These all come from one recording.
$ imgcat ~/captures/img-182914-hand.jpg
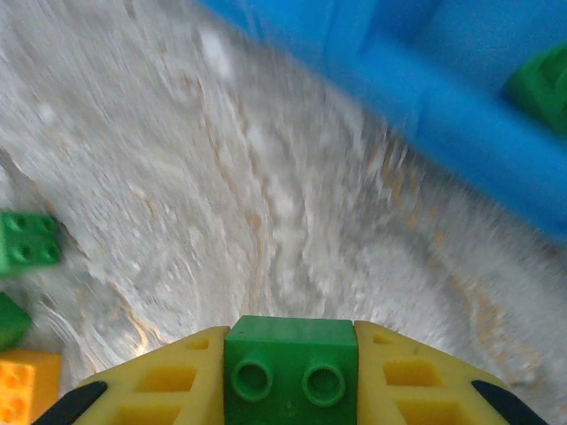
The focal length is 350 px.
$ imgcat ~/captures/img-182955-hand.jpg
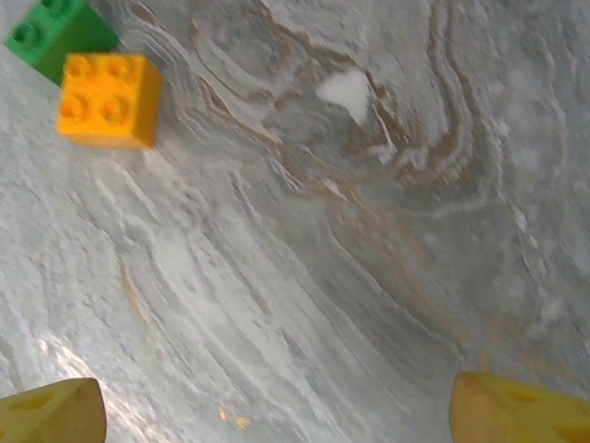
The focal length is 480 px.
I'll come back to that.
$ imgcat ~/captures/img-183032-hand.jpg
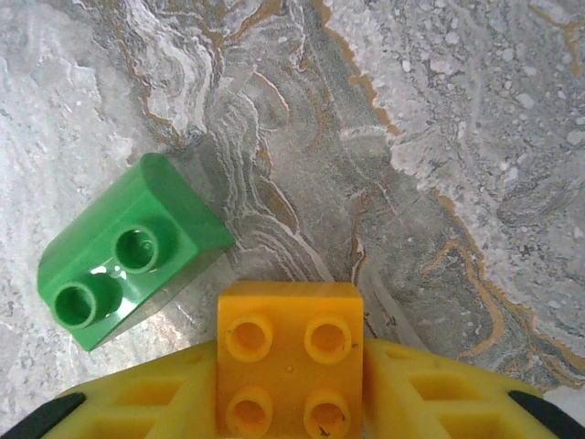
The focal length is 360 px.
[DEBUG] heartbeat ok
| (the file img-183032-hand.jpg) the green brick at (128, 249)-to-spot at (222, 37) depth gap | 2.9 cm |
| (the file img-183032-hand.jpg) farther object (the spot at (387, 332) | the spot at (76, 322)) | the spot at (387, 332) |
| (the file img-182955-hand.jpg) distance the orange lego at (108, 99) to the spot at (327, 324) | 11.3 cm |
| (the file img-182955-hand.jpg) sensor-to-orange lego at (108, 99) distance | 17.2 cm |
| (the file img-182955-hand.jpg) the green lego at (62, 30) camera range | 17.1 cm |
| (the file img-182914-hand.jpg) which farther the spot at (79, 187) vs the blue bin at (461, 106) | the spot at (79, 187) |
